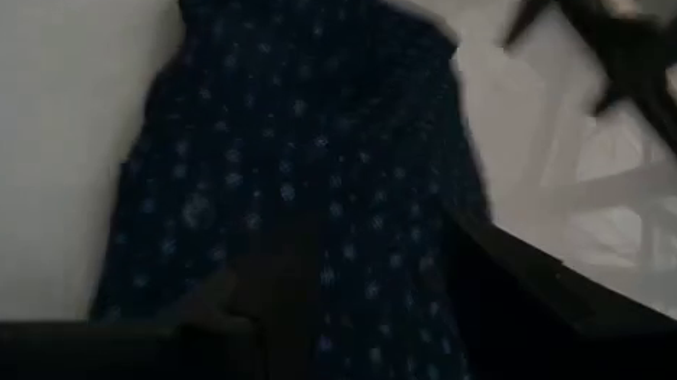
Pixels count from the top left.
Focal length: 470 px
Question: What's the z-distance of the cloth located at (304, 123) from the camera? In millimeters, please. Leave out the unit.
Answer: 234

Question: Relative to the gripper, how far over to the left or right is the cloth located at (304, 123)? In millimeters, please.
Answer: 31 left

